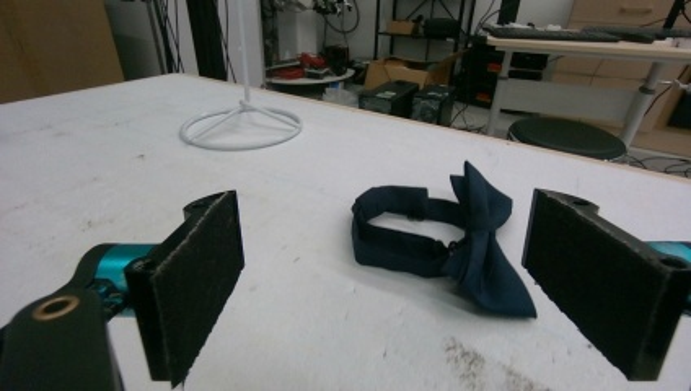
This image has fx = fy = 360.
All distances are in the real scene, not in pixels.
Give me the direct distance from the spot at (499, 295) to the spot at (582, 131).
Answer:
115.1 centimeters
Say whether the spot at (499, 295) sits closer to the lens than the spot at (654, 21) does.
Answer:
yes
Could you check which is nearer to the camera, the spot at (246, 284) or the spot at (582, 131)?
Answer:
the spot at (246, 284)
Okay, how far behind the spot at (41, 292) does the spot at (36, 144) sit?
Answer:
17.4 centimeters
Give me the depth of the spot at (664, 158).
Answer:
201.8 centimeters
